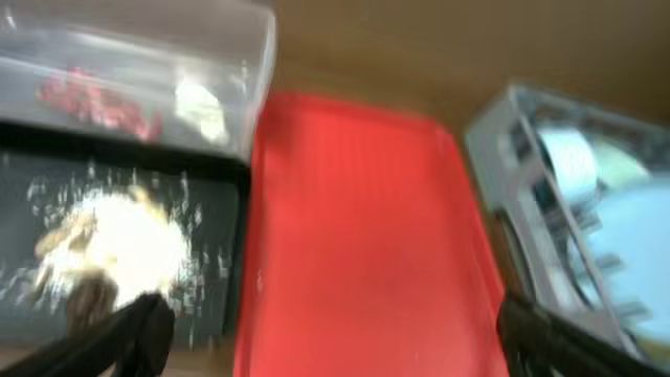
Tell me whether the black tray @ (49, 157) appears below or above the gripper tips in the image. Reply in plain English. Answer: In the image, the black tray @ (49, 157) is above the gripper tips.
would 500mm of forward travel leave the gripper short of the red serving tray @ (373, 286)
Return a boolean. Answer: false
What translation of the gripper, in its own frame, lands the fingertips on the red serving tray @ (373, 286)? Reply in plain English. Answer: Move the gripper 40mm right, 180mm down and 209mm forward.
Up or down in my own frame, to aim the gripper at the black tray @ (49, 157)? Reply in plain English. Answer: In the tool frame, pointing straight at the black tray @ (49, 157) requires the gripper to move down.
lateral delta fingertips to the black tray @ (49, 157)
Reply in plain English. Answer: It's 279mm left.
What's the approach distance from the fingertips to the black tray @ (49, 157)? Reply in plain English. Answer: The black tray @ (49, 157): 236mm.
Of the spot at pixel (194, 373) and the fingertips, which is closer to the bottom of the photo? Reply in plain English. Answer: The spot at pixel (194, 373) is nearer the bottom of the photo than the fingertips.
